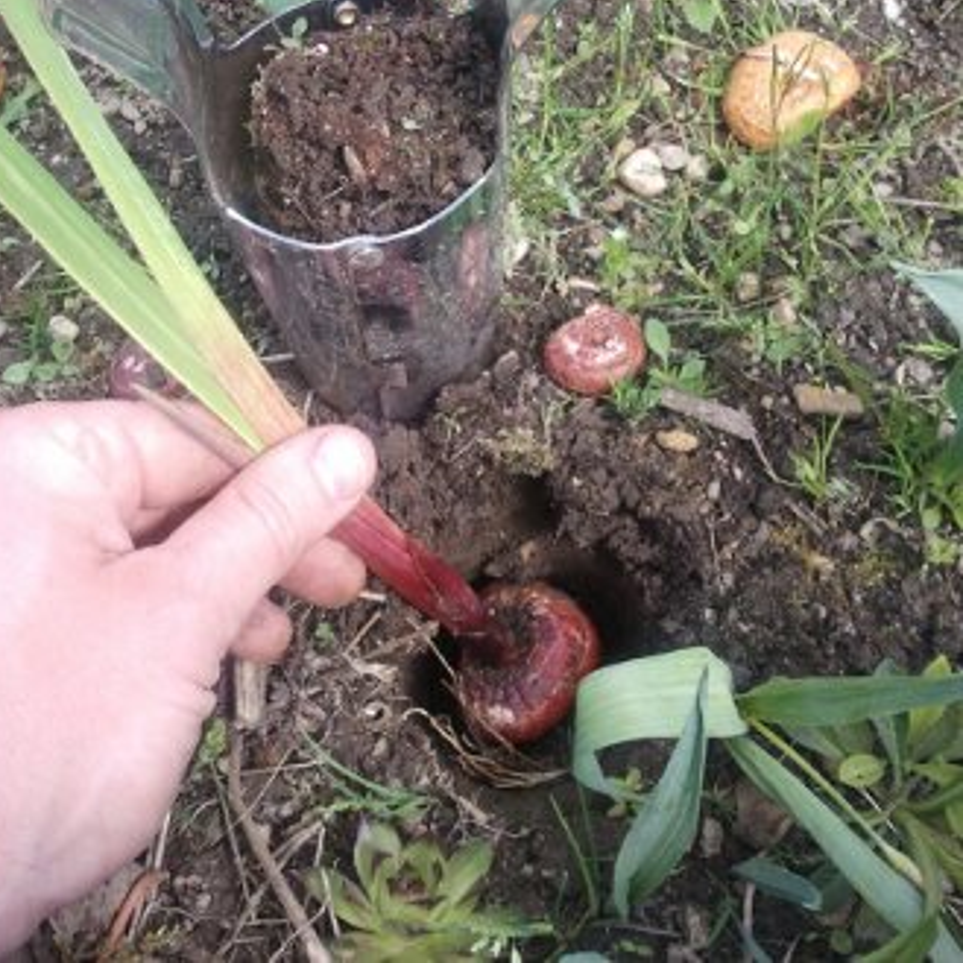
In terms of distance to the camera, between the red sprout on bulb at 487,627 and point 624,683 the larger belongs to the red sprout on bulb at 487,627.
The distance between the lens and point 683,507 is 608 millimetres.
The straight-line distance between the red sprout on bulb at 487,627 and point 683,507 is 63 millimetres.
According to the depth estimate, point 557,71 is 694 millimetres from the camera.
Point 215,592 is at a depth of 485 millimetres.
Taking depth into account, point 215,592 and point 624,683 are 99 millimetres apart.
